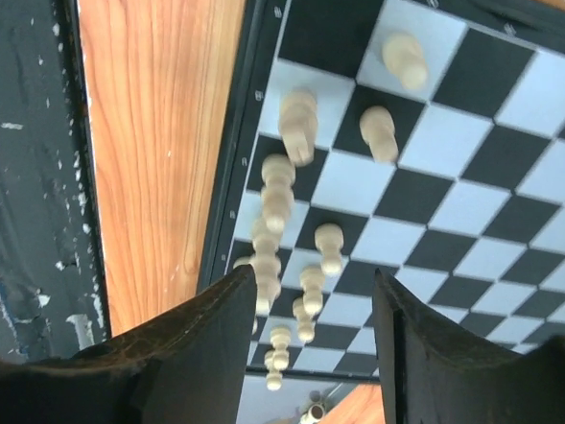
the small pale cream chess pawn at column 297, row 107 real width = 1.6 centimetres.
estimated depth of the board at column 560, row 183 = 22.6 centimetres.
